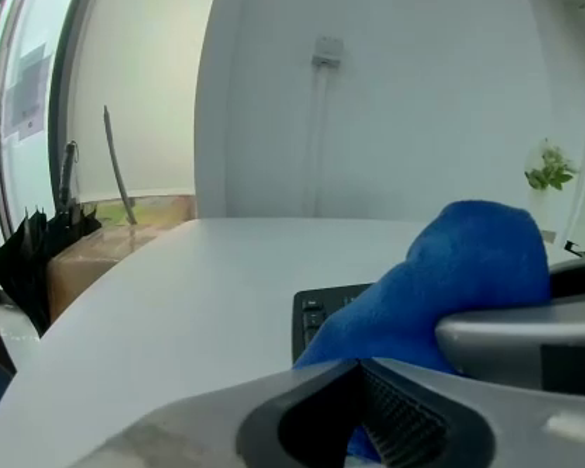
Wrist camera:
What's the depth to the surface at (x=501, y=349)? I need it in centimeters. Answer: 4.3
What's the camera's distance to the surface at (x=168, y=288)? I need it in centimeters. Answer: 26.4
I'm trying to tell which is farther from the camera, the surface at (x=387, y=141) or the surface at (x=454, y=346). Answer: surface at (x=387, y=141)
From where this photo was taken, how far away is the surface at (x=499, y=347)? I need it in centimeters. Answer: 4.3
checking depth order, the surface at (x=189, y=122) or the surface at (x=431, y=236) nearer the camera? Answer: surface at (x=431, y=236)
